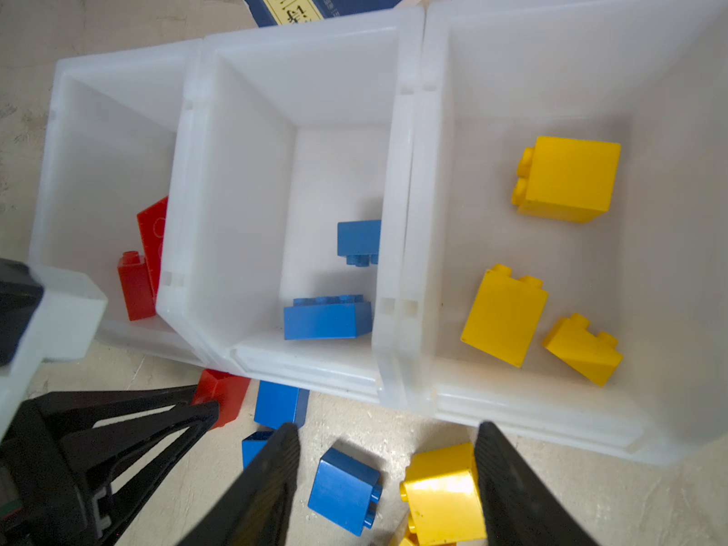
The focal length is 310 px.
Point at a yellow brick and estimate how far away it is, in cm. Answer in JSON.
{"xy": [509, 302], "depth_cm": 15.7}
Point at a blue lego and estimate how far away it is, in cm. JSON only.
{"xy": [345, 493], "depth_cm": 19.6}
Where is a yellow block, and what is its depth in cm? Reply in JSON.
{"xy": [567, 171], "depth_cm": 15.5}
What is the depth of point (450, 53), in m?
0.14
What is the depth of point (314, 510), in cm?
20.1
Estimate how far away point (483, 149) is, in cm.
19.5
